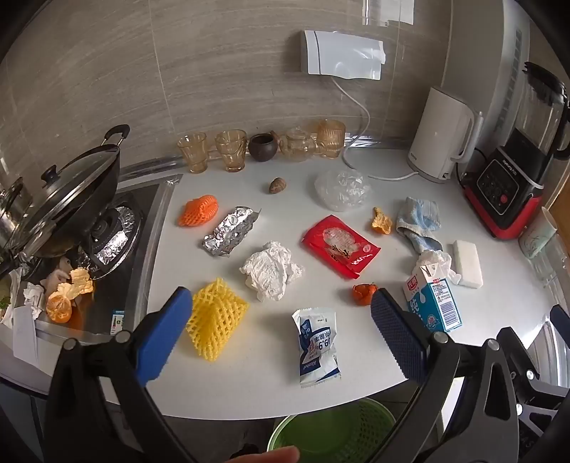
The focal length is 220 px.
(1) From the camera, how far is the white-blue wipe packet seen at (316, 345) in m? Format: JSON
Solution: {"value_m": 0.230}
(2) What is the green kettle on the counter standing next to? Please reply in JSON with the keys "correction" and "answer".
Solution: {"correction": "The kettle is white, not green.", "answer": "It stands next to a blender with a red and black base."}
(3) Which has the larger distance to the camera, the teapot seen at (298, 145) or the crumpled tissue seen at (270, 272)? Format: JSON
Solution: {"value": "teapot"}
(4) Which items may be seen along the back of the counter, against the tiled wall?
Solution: Glass cups, a dark cup and a power cord
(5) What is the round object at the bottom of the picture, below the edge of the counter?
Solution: A green basin or bin
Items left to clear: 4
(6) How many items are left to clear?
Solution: There are 4 items left to clear.
